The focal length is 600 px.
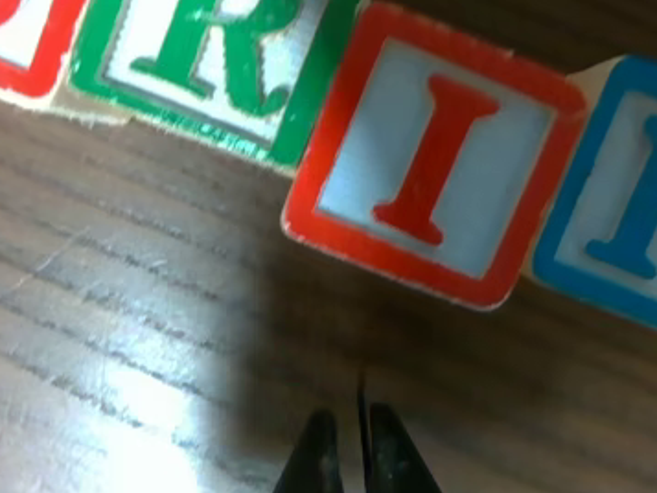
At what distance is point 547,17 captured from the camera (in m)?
0.10

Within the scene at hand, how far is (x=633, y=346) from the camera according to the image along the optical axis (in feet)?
0.35

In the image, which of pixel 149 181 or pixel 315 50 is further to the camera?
pixel 149 181

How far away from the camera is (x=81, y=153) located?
103 millimetres

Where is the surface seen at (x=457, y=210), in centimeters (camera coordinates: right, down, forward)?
(1.6, -0.4, 7.3)

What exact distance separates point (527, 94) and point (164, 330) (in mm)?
72

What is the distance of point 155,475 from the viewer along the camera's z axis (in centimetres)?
11.0

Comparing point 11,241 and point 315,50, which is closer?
point 315,50

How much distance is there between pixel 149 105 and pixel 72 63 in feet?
0.03

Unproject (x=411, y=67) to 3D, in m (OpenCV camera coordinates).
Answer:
(0.010, -0.021, 0.071)

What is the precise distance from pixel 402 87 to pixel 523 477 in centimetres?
7.8

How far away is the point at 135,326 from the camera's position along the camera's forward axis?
0.350 feet

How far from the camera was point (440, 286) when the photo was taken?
0.244ft

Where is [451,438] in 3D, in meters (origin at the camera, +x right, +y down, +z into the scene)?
(0.023, 0.035, 0.109)

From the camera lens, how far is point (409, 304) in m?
0.11

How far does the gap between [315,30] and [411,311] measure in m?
0.05

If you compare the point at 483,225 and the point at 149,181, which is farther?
the point at 149,181

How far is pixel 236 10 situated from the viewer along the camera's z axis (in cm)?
7.0

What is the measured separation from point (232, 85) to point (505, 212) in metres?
0.04

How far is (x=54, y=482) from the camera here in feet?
0.36
